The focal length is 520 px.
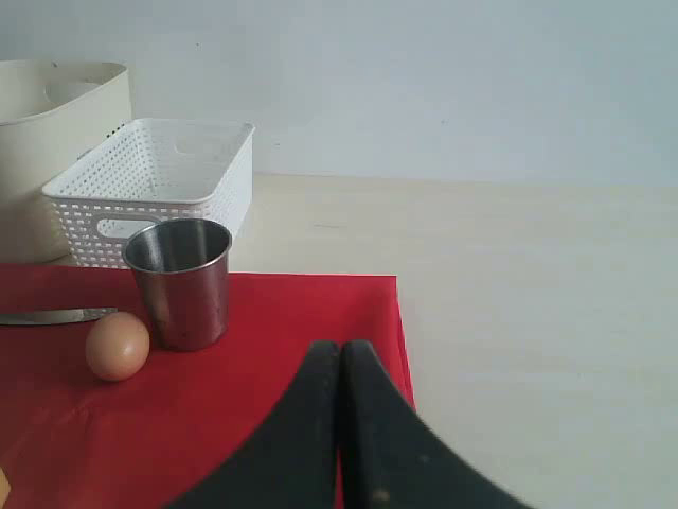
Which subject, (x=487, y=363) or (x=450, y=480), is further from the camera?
(x=487, y=363)

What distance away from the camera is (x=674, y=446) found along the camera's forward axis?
1.112 ft

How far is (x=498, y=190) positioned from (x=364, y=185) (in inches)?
6.70

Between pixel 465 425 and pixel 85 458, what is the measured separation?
0.790 ft

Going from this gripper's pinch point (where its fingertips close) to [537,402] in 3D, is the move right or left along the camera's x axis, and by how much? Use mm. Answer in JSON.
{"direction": "right", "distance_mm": 142}

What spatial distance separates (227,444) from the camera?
0.329 m

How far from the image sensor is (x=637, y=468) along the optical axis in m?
0.326

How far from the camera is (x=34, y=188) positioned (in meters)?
0.466

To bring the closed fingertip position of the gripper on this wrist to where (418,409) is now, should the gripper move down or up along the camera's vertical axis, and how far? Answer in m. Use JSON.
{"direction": "down", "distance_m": 0.090}

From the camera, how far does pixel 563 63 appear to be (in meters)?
0.606

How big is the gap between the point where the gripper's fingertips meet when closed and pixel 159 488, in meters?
0.240

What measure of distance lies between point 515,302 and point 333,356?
0.398 metres

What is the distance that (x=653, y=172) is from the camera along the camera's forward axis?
26.21 inches

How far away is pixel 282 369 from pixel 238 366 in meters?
0.032

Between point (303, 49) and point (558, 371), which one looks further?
point (303, 49)

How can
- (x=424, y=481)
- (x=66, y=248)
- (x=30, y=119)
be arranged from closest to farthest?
(x=424, y=481), (x=30, y=119), (x=66, y=248)

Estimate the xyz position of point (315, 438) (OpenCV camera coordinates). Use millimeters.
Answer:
(-3, 30, 77)

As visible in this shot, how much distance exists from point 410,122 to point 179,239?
354 millimetres

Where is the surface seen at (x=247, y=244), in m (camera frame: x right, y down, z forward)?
(-0.094, 0.011, 0.547)

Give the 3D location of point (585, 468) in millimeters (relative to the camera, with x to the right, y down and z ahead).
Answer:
(153, 145, 326)

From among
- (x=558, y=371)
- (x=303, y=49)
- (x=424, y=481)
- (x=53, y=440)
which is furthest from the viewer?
(x=303, y=49)

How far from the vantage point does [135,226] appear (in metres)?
0.448

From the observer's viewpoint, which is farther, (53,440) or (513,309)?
(513,309)

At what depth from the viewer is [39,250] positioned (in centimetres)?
49.8

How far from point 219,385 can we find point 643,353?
0.327 metres

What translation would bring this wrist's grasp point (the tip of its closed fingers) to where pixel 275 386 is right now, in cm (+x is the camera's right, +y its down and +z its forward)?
(-4.3, 7.6, 25.0)

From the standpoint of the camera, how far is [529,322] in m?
0.445
